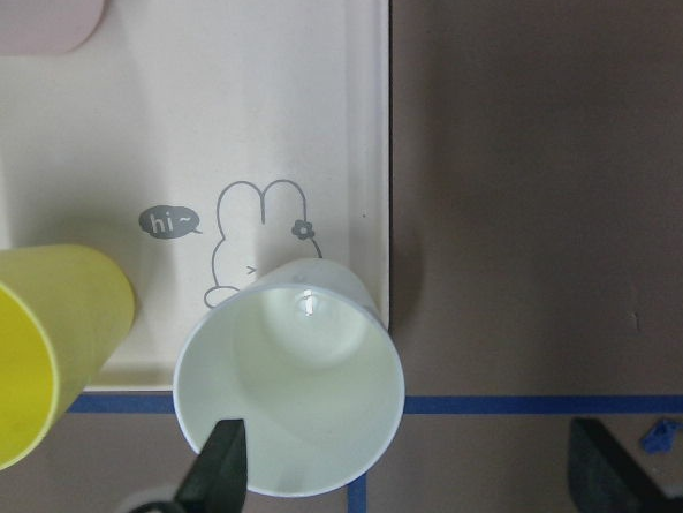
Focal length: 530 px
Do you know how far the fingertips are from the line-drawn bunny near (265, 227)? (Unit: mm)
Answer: Around 129mm
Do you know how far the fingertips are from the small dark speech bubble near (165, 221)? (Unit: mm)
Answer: Around 158mm
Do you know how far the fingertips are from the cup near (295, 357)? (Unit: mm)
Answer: Around 117mm
